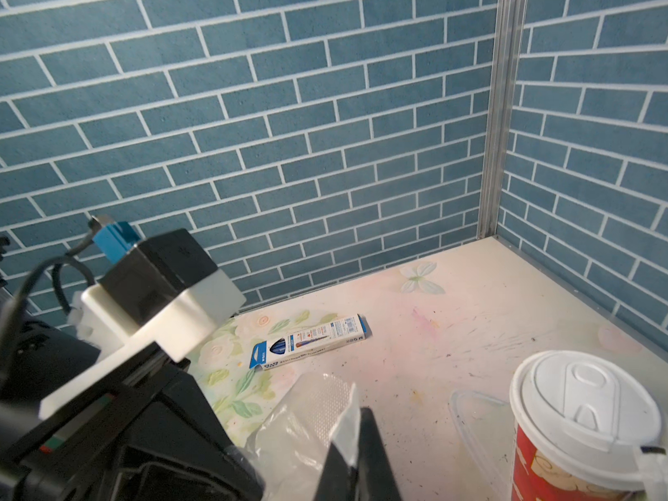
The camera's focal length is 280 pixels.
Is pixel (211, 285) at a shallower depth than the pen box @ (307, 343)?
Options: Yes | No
Yes
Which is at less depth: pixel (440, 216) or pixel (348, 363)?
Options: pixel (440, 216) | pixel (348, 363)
pixel (348, 363)
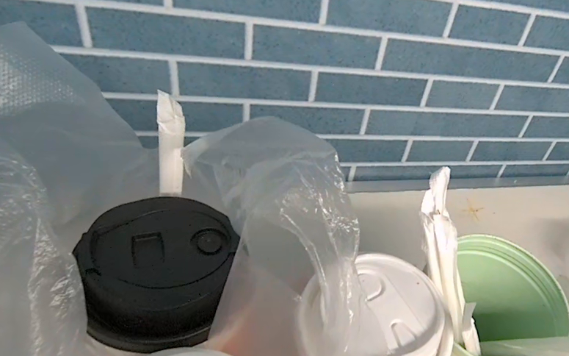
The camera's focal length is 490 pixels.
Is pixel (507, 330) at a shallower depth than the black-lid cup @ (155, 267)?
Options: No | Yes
No
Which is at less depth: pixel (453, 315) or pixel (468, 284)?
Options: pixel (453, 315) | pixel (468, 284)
pixel (453, 315)
